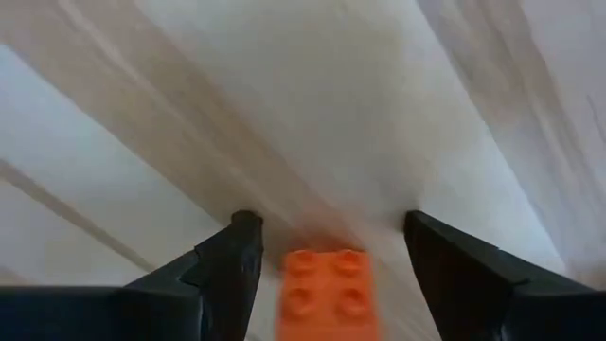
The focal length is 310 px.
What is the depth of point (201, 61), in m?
0.079
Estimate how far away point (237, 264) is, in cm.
7.8
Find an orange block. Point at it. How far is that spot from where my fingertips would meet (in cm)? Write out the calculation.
Where the fingertips would meet: pixel (338, 226), depth ≈ 10.9 cm
Orange block: pixel (327, 303), depth ≈ 9.1 cm
Forward = object depth - fingertip depth = 9.1 - 10.9 = -1.8 cm
Right of the fingertips ≈ -0.5 cm
Down from the fingertips ≈ 2.0 cm
Total distance = sqrt(forward^2 + right^2 + down^2) = sqrt((-1.8)^2 + (-0.5)^2 + 2.0^2) = 2.7 cm
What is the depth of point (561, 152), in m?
0.089
